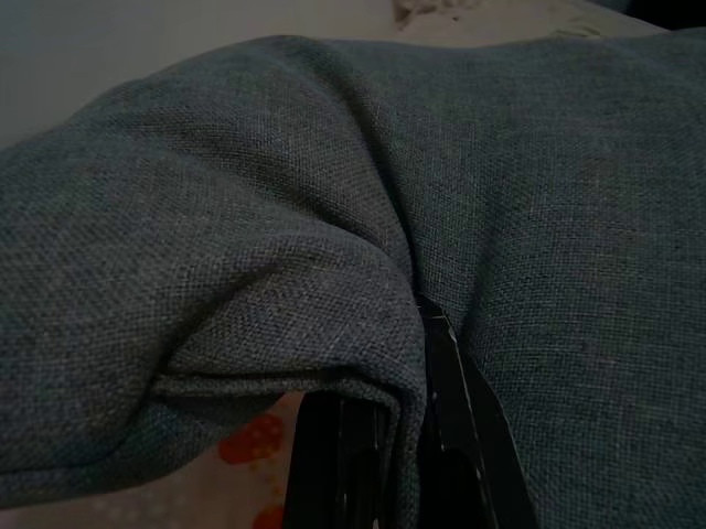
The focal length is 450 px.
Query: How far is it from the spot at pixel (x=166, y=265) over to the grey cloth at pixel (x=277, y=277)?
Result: Approx. 15 mm.
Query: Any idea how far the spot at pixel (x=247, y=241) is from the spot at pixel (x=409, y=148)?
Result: Approx. 60 mm.
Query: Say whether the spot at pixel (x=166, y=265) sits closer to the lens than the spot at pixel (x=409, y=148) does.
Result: Yes.
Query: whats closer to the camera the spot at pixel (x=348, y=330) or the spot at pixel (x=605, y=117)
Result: The spot at pixel (x=348, y=330).
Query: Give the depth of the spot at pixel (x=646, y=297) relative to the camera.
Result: Approx. 86 mm.
